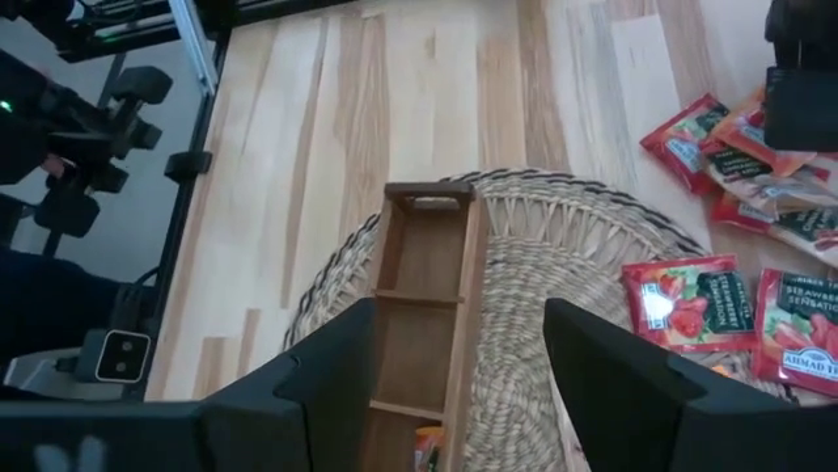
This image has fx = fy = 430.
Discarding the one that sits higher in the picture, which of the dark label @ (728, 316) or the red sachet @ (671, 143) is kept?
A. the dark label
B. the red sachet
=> A.
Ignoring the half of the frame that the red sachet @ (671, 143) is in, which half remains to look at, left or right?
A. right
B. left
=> B.
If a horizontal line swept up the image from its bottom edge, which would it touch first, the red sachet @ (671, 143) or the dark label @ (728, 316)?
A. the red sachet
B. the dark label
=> B.
